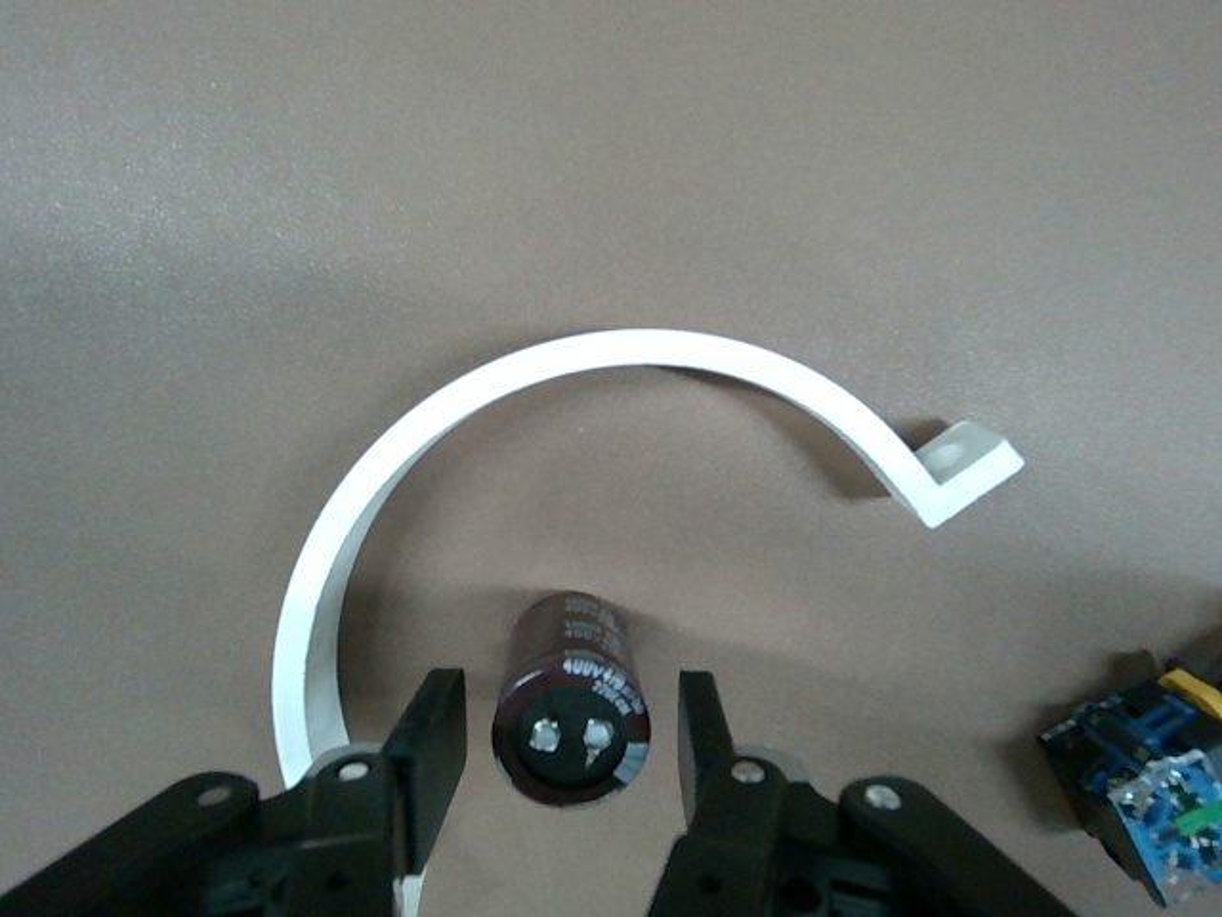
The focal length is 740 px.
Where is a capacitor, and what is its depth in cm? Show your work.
Pixel: (568, 698)
Edge pixels: (493, 719), (637, 679)
Size in the image = √((637 - 493)² + (719 - 679)²) = 149 px
Actual size ≈ 2.7 cm
Depth = focal length · actual size / size in the image = 740 · 2.7 / 149 = 13.4 cm
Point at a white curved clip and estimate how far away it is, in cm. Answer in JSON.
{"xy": [569, 358], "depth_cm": 15.0}
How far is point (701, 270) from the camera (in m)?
0.17
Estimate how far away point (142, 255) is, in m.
0.17
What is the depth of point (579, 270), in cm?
17.2
